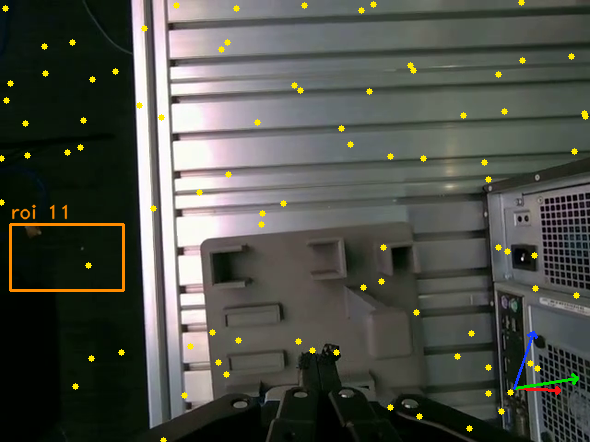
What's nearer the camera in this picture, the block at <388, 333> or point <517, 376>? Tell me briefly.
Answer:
The block at <388, 333> is closer to the camera.
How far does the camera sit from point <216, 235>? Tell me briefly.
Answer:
Depth: 37.9 cm.
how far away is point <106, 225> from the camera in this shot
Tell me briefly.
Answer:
121.3 cm, roughly.
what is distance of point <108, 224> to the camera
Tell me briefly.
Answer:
Close to 121.3 cm.
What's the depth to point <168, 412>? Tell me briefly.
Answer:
Looks like 37.6 cm.
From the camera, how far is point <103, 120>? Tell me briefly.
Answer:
122.9 cm.
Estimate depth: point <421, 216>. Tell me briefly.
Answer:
Its depth is about 38.4 cm.
